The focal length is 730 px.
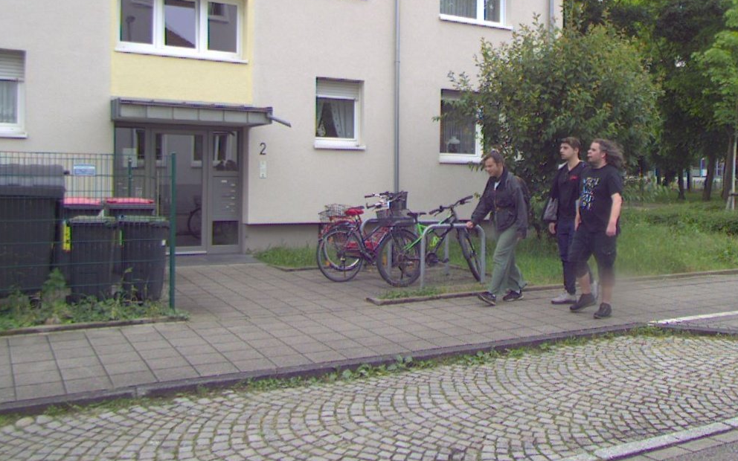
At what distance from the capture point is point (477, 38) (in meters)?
12.5

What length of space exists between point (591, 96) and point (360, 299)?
5.90 m

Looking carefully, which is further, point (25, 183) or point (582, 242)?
point (582, 242)

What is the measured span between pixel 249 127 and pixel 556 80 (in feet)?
17.3

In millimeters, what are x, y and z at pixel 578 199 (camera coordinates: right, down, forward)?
(2291, -326, 7870)

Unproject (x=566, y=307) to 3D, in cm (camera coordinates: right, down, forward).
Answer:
(215, 80, 790)

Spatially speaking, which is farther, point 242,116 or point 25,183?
point 242,116

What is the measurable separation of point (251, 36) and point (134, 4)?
18.6ft

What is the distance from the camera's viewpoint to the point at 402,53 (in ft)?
46.2

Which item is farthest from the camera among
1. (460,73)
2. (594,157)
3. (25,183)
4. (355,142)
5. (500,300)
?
(460,73)

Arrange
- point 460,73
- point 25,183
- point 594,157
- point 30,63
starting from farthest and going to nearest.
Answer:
point 460,73 → point 30,63 → point 594,157 → point 25,183

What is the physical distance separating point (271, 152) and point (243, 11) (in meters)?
2.38

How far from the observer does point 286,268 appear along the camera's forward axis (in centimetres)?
1071

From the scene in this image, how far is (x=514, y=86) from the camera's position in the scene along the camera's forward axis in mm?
11037

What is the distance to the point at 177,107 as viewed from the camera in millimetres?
11255

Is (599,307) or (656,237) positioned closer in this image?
(599,307)

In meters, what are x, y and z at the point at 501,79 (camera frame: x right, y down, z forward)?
(2.12, -2.33, 11.56)

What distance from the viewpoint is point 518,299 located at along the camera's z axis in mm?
8473

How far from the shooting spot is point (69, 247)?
7192 mm

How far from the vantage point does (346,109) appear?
1422 cm

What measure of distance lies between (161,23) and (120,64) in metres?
3.30

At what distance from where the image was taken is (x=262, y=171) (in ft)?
42.5

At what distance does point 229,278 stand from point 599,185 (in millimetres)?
4858
